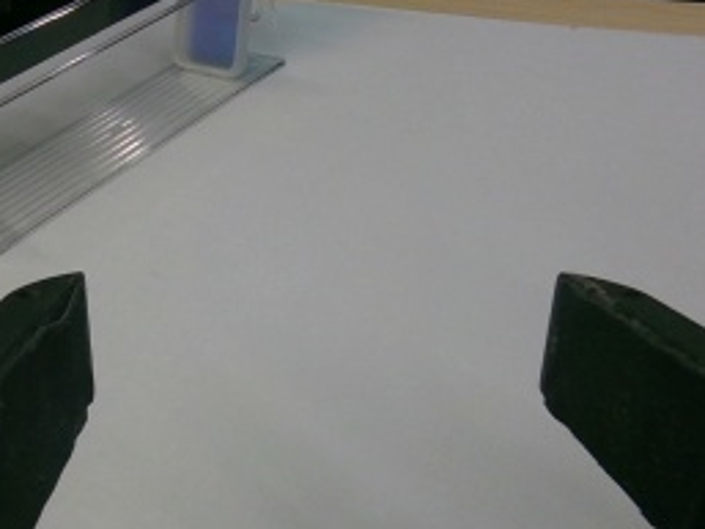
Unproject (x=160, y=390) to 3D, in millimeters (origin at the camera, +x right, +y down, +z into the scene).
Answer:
(-75, 49, 224)

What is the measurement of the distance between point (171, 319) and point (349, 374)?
0.280 ft

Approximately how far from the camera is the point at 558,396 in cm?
10.2

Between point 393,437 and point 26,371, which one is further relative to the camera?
point 393,437

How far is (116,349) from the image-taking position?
0.243 m

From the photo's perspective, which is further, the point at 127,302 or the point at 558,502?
the point at 127,302

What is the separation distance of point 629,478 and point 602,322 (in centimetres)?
2.1

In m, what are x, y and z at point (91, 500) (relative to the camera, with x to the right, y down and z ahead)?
(-0.089, 0.081, 0.193)

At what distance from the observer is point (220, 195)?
317mm

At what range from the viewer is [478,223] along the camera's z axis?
27.4cm

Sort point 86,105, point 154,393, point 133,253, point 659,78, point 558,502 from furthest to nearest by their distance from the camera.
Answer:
point 86,105
point 659,78
point 133,253
point 154,393
point 558,502

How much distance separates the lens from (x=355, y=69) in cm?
40.1

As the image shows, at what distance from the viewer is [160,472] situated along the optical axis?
0.199 m

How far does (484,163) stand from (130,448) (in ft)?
0.689

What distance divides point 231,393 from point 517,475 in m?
0.101

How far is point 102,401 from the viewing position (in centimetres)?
22.3

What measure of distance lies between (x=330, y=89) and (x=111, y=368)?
0.234 metres

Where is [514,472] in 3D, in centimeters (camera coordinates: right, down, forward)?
(4.8, 6.3, 18.8)

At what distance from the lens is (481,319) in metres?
0.234

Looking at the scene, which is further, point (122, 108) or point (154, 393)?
point (122, 108)

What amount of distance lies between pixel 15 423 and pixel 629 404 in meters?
0.079

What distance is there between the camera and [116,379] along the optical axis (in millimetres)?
231

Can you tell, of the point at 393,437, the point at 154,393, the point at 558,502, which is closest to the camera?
the point at 558,502
